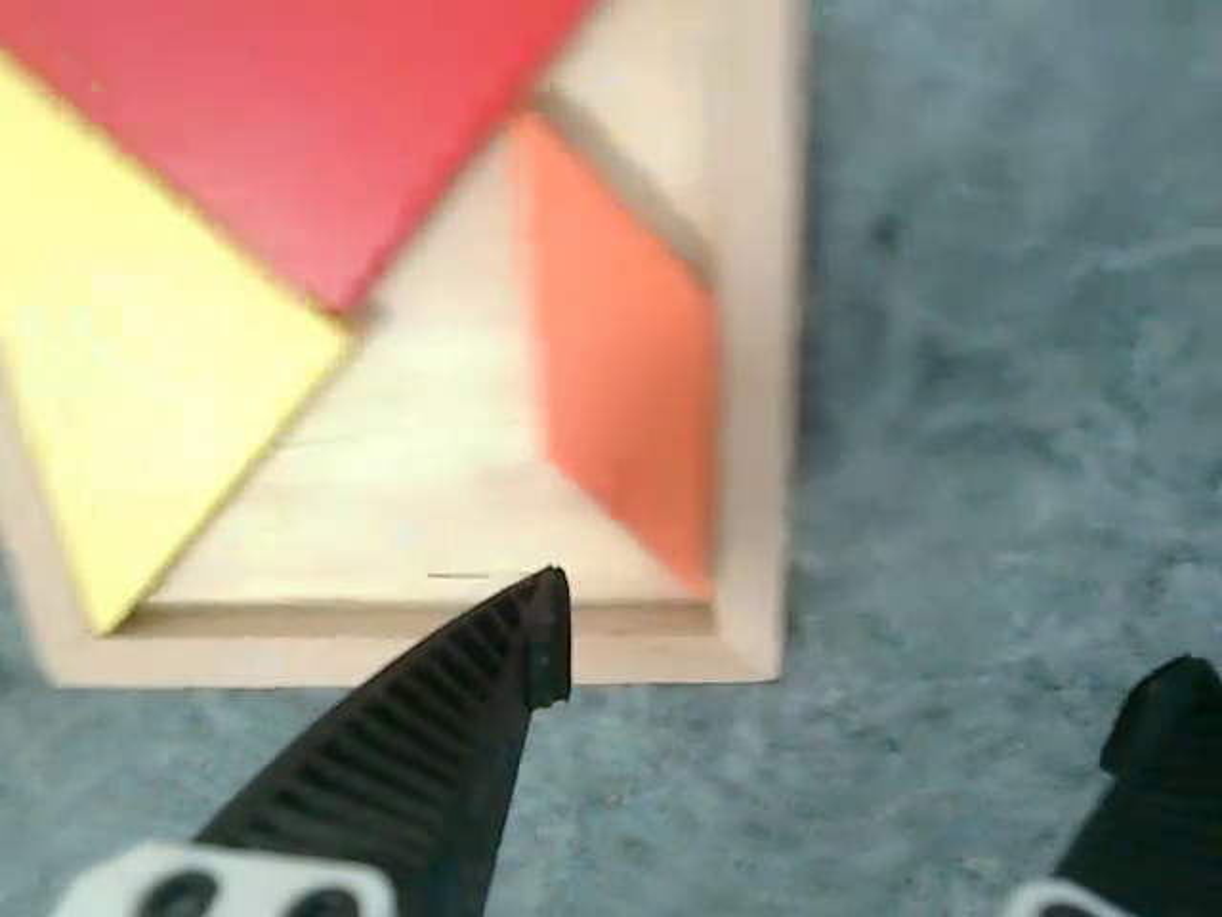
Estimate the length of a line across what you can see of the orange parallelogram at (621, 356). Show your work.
Real size ~ 2.7 cm
Endpoints: (538, 360), (717, 353)
Size in the image = sqrt((717 - 538)**2 + (360 - 353)**2) = 179 px
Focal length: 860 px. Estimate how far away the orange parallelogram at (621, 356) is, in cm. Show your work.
Depth = focal length * real size / size in the image = 860 * 2.7 / 179 = 13.0 cm
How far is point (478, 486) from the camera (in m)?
0.141
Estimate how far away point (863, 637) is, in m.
0.152
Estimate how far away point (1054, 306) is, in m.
0.130
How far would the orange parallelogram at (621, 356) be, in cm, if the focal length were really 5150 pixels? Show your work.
Depth = focal length * real size / size in the image = 5150 * 2.7 / 179 = 77.7 cm
